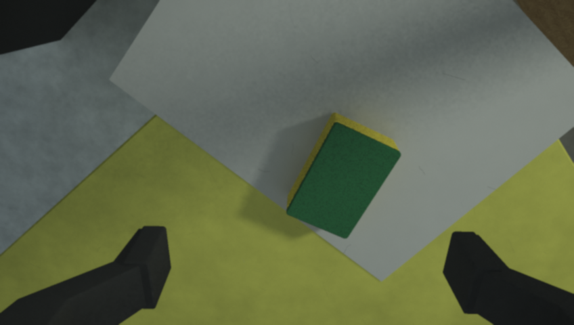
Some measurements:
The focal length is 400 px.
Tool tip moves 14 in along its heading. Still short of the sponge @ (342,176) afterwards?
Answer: nope
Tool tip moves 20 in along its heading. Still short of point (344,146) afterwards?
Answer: nope
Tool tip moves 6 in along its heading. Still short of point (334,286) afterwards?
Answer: yep
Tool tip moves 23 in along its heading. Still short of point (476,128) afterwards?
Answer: nope
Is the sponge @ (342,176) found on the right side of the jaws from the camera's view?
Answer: yep
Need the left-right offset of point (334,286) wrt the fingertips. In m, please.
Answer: 0.049 m right
